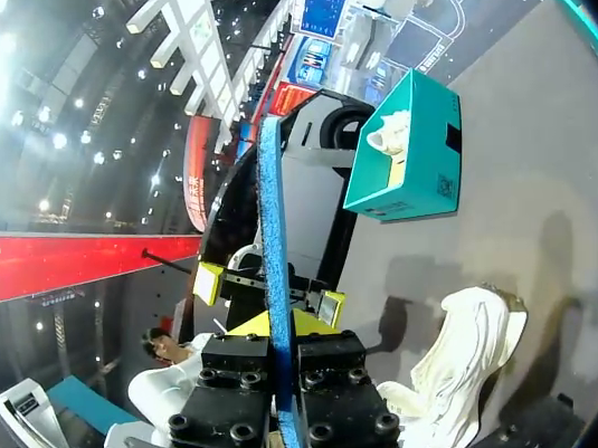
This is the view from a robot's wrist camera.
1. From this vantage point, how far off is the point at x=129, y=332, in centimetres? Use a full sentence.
The depth of the point at x=129, y=332 is 520.9 centimetres.
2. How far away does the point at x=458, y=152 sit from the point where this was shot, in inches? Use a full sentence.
In this image, the depth of the point at x=458, y=152 is roughly 15.6 inches.
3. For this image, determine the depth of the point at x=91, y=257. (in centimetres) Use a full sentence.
In camera coordinates, the point at x=91, y=257 has a depth of 399.3 centimetres.
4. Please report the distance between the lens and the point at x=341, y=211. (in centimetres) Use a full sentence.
The camera is separated from the point at x=341, y=211 by 270.1 centimetres.
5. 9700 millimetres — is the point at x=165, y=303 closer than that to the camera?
yes
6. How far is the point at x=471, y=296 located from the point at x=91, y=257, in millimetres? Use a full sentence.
The point at x=91, y=257 lies at a distance from the point at x=471, y=296 of about 6417 millimetres.
